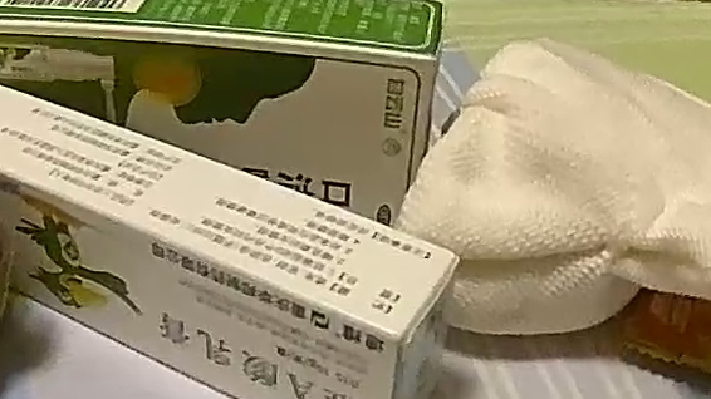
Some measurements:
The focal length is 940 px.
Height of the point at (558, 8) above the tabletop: 0.0 centimetres
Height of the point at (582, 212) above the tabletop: 3.9 centimetres
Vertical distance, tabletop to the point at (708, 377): 0.0 centimetres
